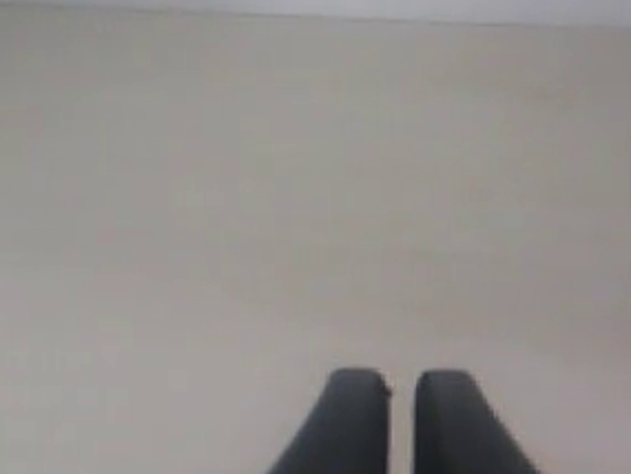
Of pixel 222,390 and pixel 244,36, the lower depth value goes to pixel 222,390.
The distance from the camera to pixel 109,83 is 66.5 cm.
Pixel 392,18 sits 68.9 cm from the camera.
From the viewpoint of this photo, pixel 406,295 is 45.8 cm away.
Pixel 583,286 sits 45.1 cm from the camera.
